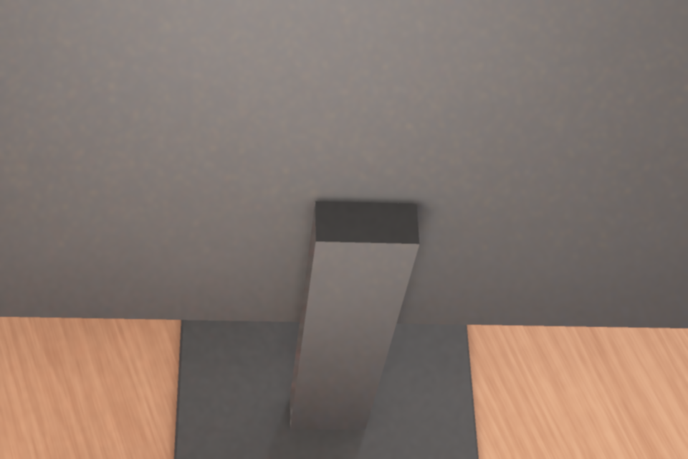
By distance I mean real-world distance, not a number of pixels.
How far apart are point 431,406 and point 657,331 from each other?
20.0 centimetres

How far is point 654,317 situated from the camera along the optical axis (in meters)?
0.752

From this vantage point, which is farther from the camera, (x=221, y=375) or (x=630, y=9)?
(x=221, y=375)

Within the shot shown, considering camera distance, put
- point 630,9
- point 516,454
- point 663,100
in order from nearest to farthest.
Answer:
1. point 630,9
2. point 663,100
3. point 516,454

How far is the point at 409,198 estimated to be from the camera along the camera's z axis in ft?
2.031

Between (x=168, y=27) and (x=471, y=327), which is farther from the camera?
(x=471, y=327)

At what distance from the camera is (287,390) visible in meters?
0.850

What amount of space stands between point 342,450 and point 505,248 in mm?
238

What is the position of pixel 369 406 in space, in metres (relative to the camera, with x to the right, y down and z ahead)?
(0.018, 0.123, 0.801)

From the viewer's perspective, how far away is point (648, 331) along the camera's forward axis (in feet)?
2.998

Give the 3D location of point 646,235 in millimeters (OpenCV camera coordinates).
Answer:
(173, 3, 660)

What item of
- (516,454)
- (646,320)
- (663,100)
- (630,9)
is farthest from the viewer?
(516,454)

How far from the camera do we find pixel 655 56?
52.1cm

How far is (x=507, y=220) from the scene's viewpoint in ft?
2.105

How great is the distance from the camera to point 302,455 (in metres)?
0.825

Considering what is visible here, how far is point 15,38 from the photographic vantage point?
1.639 ft

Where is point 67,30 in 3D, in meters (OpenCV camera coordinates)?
(-0.119, -0.086, 0.496)

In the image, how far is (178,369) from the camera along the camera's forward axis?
0.852m

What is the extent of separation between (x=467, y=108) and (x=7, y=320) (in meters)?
0.464

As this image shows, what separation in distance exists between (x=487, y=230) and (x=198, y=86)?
0.661ft

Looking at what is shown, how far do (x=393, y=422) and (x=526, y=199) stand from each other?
0.278 meters

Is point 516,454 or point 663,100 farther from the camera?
point 516,454

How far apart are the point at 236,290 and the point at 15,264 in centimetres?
13.1
